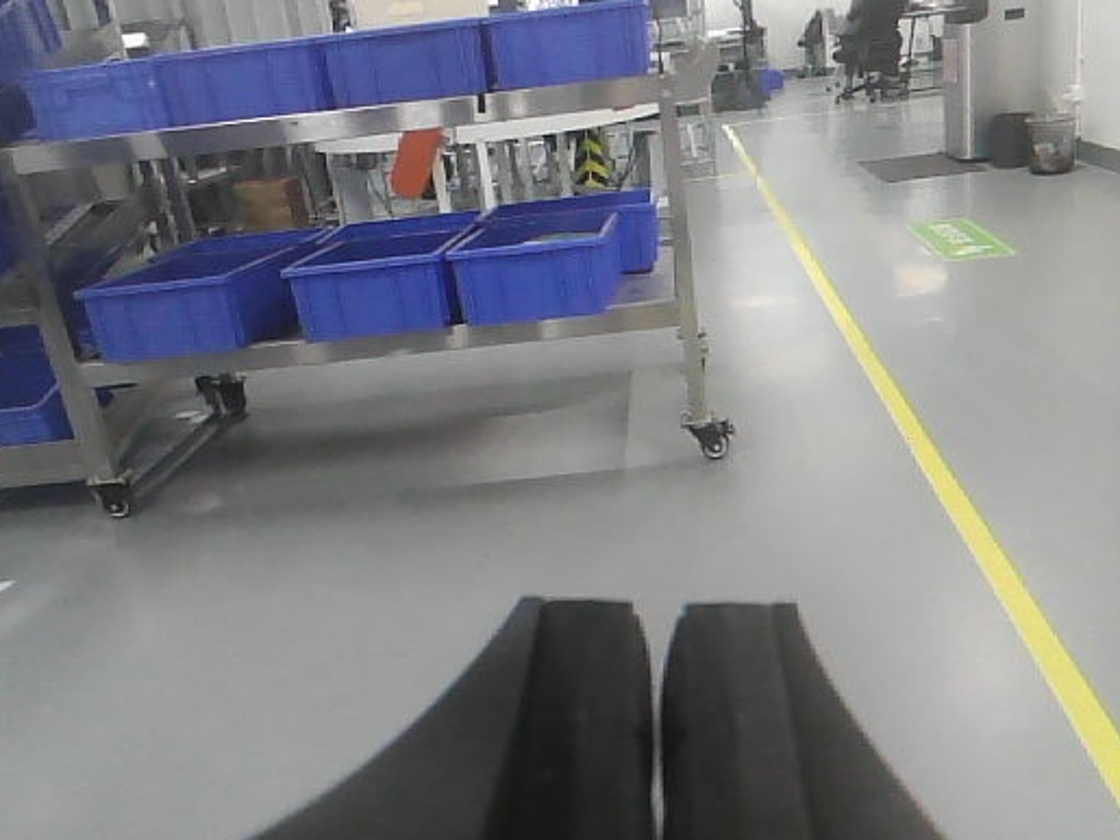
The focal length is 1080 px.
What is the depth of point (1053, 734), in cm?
149.9
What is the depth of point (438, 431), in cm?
296.9
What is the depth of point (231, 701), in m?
1.861
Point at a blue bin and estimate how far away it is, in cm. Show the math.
Position in the image: (594, 40)
Endpoints: (490, 54), (649, 34)
Size in pixels = √((649 − 490)² + (54 − 34)²) = 160 px
Physical size ≈ 33.1 cm
Depth = focal length × physical size / size in pixels = 1080 × 33.1 / 160 = 223.4 cm
